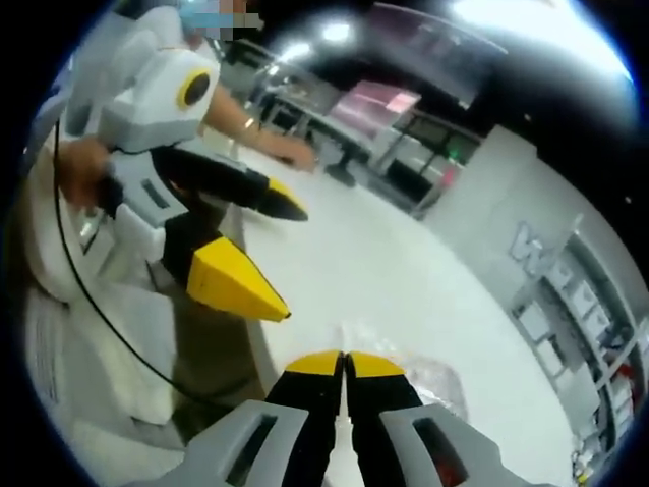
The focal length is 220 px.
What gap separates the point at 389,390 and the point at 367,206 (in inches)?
19.38

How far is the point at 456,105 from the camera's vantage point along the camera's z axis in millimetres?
461

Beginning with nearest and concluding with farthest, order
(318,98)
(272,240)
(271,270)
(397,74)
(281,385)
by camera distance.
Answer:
(281,385), (271,270), (272,240), (397,74), (318,98)

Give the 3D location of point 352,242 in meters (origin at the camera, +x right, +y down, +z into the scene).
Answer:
(0.037, -0.001, 0.284)

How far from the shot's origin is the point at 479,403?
146 mm

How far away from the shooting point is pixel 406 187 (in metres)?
2.900

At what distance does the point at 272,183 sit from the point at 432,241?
0.782 metres

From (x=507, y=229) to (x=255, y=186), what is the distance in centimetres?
291.8

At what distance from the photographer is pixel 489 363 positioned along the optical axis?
0.245 meters

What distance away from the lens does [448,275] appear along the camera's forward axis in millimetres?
503

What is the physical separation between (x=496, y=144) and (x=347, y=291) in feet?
10.753

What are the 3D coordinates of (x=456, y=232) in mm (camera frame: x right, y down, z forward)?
(1673, -153, 2393)

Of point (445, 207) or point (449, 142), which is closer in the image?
point (445, 207)

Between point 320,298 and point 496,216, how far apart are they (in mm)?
2889

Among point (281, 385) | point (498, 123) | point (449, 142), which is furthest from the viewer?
point (449, 142)

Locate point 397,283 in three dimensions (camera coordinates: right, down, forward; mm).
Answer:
(95, 52, 268)

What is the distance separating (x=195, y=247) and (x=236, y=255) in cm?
1.9

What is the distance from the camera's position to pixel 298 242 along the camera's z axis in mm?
208

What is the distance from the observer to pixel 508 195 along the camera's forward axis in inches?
76.95

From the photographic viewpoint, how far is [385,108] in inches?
23.07

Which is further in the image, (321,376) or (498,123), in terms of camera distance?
(498,123)

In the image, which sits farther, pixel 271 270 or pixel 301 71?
pixel 301 71

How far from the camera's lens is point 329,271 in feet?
0.651
